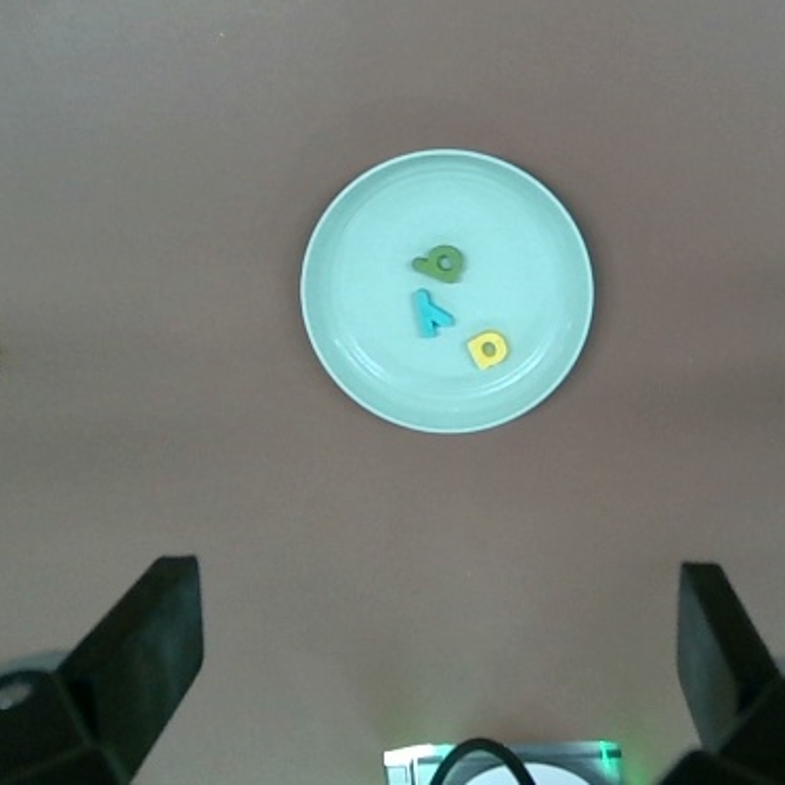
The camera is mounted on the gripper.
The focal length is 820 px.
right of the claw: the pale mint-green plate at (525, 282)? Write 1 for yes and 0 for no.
1
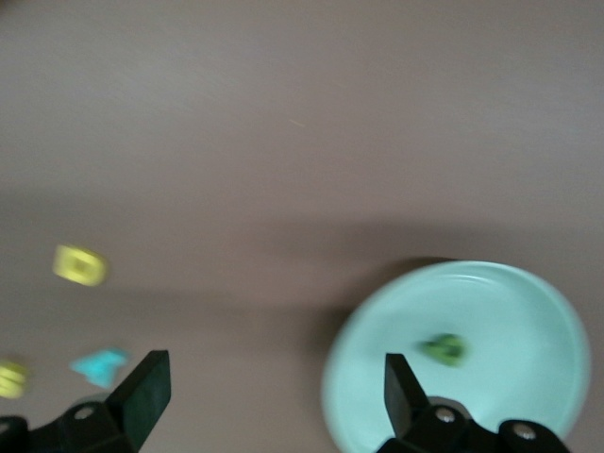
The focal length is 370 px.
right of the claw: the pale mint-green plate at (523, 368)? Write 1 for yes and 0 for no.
1
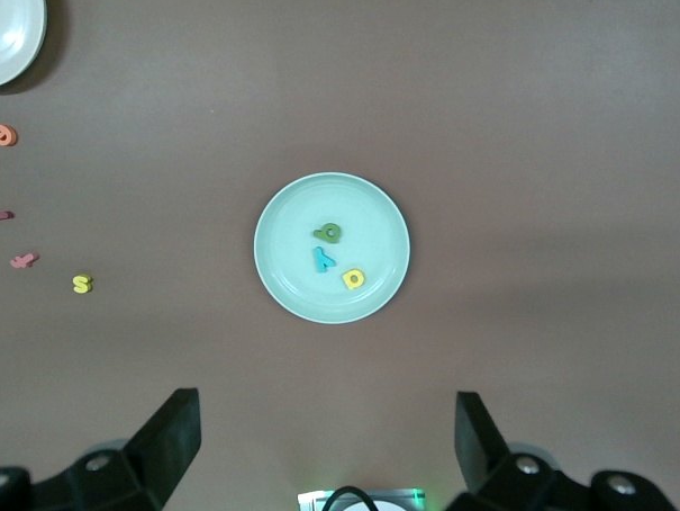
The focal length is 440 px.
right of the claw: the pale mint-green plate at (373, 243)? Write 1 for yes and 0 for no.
1
